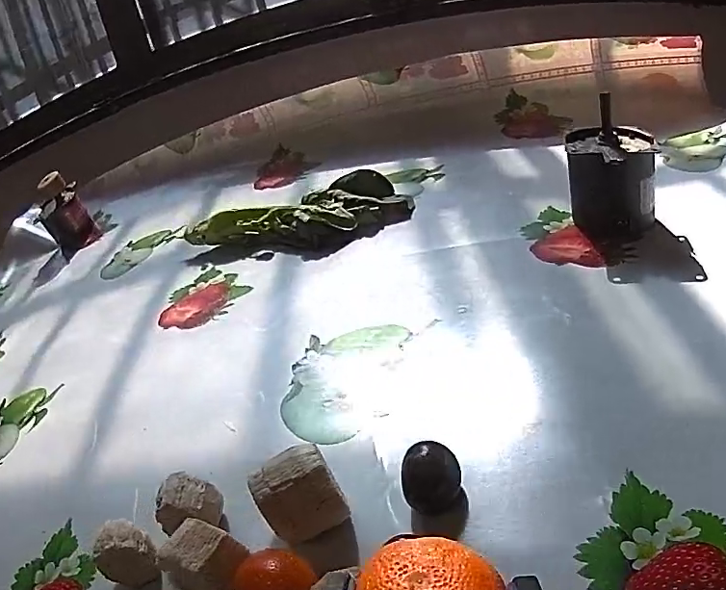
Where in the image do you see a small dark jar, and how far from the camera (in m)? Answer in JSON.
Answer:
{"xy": [64, 213], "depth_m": 0.674}

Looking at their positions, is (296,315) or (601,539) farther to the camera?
(296,315)

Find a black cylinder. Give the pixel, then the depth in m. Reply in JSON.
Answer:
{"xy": [610, 179], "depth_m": 0.340}

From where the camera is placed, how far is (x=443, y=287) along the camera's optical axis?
34.9 centimetres

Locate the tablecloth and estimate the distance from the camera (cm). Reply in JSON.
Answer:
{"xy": [628, 389], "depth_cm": 23.8}

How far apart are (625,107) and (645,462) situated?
0.471m

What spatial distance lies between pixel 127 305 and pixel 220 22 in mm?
1132

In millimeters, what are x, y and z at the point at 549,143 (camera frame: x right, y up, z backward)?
(170, 149, -530)

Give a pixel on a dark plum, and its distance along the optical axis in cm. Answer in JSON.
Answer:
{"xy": [432, 477], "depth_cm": 20.4}

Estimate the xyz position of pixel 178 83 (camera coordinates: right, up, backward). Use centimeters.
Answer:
(-42.7, 50.8, -127.4)

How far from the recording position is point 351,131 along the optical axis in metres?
0.636

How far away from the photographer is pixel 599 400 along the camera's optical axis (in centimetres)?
23.7

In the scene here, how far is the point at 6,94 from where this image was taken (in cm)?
144.8

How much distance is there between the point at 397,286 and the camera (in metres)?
0.364

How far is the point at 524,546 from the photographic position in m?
0.186

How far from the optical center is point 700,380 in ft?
0.759

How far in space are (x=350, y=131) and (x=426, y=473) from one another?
1.636 feet

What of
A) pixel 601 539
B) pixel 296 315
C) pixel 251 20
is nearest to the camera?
pixel 601 539

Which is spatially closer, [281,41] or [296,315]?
[296,315]

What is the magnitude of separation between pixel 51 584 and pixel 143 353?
0.592 feet

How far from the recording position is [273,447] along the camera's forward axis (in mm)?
266
